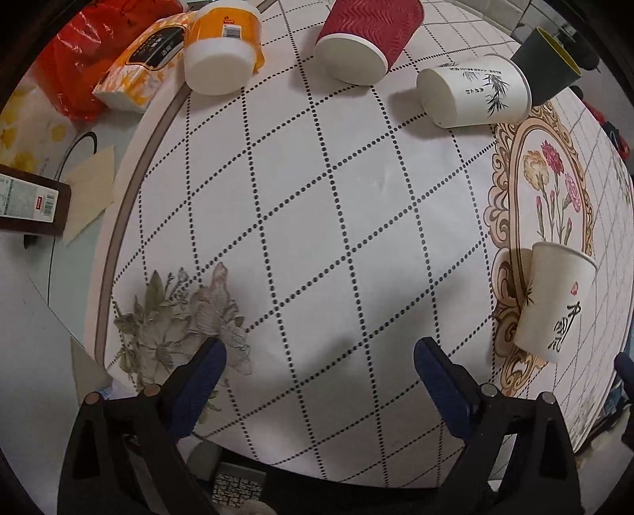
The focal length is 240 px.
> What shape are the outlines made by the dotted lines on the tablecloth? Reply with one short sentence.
The dotted lines form diamond shapes.
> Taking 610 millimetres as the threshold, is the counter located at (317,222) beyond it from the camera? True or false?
False
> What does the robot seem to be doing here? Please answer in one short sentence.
It seems to be handling or sorting the paper cups on the table.
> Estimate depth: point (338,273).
278 millimetres
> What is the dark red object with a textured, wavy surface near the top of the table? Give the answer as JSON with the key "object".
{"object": "paper cup"}
